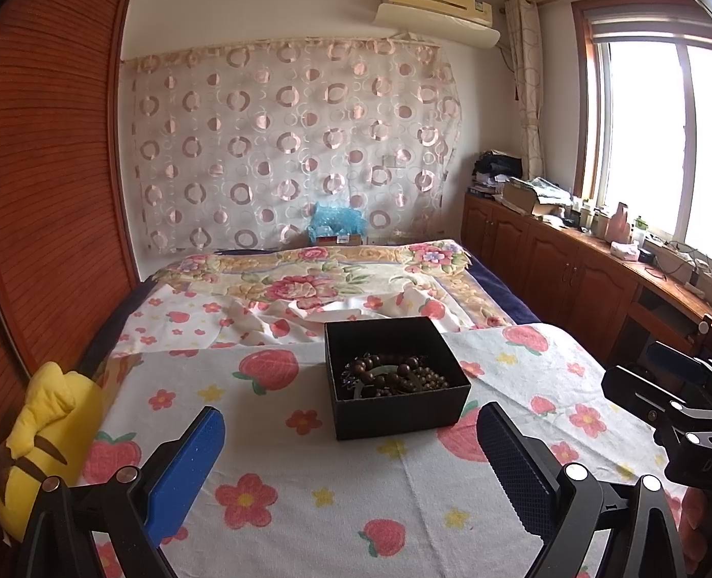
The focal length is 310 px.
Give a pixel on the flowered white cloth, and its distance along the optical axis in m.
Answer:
(331, 502), 0.213 m

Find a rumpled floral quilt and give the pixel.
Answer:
[321, 283]

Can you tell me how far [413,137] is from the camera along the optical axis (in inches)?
77.30

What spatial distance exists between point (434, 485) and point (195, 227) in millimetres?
2165

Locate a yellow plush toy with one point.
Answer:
(41, 446)

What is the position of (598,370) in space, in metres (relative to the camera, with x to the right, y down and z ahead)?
(0.369, 0.113, 0.358)

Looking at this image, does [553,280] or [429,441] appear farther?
[553,280]

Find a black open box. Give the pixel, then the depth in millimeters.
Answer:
[395, 377], 307 millimeters

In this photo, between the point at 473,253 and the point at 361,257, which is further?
the point at 473,253

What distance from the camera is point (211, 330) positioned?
2.886 ft

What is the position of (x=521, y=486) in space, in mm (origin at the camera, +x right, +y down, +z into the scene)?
(45, 52, 63)

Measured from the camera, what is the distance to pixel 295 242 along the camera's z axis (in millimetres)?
2158

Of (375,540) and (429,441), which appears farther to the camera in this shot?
(429,441)

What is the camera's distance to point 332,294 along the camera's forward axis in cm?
113.9

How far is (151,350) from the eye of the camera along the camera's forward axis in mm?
677

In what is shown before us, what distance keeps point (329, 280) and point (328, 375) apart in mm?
930

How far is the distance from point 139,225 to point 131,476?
2.35 meters

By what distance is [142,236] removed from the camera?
72.93 inches

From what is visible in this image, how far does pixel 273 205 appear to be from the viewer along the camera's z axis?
200.9 centimetres

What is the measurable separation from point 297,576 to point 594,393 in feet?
1.34

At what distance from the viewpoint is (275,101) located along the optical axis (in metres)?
1.71

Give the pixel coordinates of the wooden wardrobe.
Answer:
(46,186)
